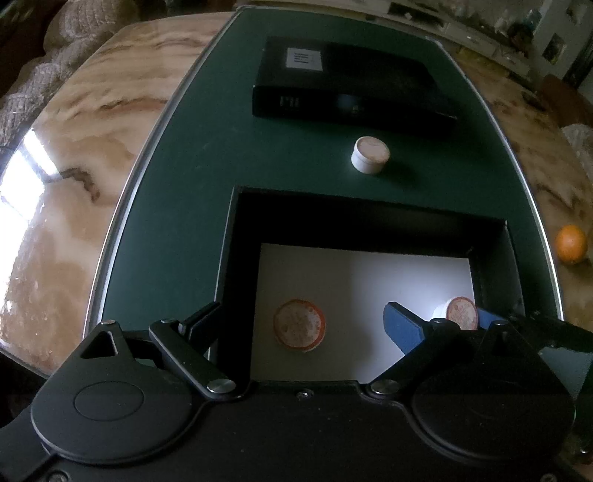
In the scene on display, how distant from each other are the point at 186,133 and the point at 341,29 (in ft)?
1.528

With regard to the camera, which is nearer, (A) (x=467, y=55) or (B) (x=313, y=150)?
(B) (x=313, y=150)

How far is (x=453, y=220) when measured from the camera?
22.6 cm

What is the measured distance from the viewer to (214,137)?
0.299 m

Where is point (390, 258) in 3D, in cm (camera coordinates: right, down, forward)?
(8.3, 1.8, 25.3)

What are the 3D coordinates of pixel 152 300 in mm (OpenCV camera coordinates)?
(-130, 53, 211)

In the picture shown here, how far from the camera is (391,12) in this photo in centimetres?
132.1

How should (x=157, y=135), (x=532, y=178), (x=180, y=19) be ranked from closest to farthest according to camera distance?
(x=157, y=135) → (x=532, y=178) → (x=180, y=19)

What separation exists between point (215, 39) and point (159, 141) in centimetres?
30.6

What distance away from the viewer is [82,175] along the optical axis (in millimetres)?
269

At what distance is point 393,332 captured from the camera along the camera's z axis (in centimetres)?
12.3

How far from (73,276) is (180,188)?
6.06 inches

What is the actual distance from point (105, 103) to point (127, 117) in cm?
8.7

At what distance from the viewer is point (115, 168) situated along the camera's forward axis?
27.8 cm

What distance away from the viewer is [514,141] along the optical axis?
0.427 meters

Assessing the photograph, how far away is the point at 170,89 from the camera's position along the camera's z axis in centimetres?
35.4

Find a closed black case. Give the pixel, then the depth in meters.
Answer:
(348, 85), 0.302 meters

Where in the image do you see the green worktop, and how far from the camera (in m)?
(193,178), 0.271 m

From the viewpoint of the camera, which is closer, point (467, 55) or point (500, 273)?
point (500, 273)
